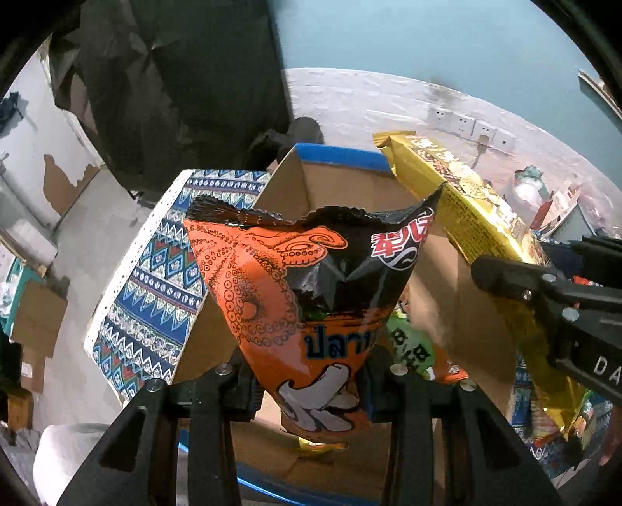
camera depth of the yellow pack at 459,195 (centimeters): 10.1
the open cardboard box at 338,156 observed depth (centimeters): 24.1
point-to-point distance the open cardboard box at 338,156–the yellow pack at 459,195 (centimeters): 16.8
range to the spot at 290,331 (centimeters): 6.8
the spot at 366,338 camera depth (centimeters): 7.0
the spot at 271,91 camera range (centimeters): 63.1
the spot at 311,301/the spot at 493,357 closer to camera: spot at 311,301
